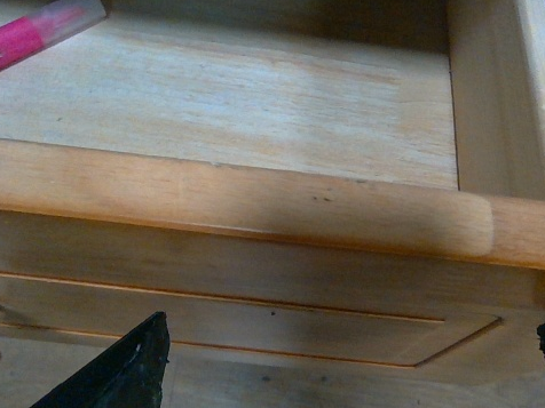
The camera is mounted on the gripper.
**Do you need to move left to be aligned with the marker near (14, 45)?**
Yes

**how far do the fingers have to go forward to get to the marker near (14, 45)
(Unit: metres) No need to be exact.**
0.16

